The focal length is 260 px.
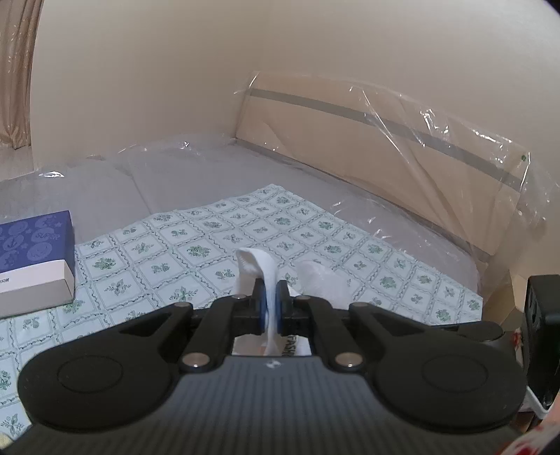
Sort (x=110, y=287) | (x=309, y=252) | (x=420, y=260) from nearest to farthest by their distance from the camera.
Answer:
1. (x=110, y=287)
2. (x=309, y=252)
3. (x=420, y=260)

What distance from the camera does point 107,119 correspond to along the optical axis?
98.4 cm

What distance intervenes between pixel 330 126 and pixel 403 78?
0.442m

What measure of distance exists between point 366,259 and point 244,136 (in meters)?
1.210

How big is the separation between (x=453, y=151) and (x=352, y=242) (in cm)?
63.2

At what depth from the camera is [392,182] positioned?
1062 mm

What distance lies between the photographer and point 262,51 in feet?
4.678

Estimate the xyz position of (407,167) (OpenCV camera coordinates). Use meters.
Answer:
(0.582, -0.233, 1.007)

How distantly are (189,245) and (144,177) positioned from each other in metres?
0.454

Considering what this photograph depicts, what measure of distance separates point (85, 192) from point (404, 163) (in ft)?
4.059

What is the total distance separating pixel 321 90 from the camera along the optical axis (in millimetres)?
1208

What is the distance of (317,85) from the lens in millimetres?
1216

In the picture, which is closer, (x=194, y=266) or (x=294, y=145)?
(x=194, y=266)

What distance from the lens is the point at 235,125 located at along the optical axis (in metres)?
1.603

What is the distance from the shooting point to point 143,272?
0.472m

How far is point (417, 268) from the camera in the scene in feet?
2.196

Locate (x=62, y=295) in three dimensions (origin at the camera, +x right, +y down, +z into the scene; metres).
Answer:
(-0.373, 0.132, 0.338)

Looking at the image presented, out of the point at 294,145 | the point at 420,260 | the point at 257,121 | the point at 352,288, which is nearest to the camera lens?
the point at 352,288

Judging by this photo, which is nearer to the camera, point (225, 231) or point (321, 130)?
point (225, 231)

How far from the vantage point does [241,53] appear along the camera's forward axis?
1.351m

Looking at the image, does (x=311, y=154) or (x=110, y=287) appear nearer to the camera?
(x=110, y=287)

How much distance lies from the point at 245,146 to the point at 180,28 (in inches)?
31.03

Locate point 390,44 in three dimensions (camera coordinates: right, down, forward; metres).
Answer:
(0.558, -0.840, 0.935)
